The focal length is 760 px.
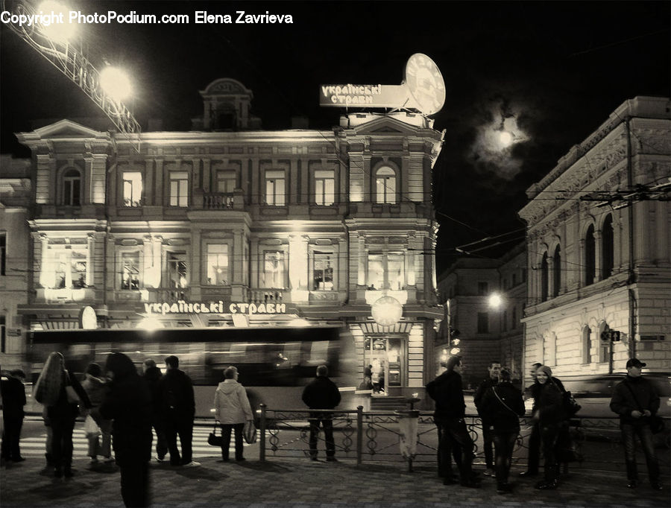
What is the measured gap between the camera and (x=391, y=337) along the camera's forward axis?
3894 cm

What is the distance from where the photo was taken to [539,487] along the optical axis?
11.5 meters

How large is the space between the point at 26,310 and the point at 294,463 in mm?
29446

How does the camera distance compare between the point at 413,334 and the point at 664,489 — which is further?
the point at 413,334

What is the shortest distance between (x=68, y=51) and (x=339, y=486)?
14.1m

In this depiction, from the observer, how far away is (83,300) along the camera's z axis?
3944 cm

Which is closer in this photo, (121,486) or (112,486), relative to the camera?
(121,486)

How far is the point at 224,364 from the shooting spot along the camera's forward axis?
25688mm

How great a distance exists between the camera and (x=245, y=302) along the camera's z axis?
38.7 meters

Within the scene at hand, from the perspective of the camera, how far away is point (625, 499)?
35.0 ft

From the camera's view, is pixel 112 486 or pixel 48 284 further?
pixel 48 284

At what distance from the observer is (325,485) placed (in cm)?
1166

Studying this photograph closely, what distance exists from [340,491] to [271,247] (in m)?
29.3

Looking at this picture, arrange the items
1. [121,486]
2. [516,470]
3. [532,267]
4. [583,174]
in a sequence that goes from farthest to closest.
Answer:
1. [532,267]
2. [583,174]
3. [516,470]
4. [121,486]

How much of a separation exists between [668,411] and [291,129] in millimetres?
25908

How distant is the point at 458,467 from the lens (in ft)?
39.4

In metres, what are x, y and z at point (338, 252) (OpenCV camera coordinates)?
(0.18, -0.10, 39.66)

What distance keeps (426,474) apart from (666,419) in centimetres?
410

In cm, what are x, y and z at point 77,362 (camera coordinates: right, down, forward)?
(-894, 376, 2623)

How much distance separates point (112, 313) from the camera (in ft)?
128

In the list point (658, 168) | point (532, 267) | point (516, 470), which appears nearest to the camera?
point (516, 470)

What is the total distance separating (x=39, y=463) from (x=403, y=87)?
3060 centimetres

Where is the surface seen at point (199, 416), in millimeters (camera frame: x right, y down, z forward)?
(-4473, 5331, 24859)
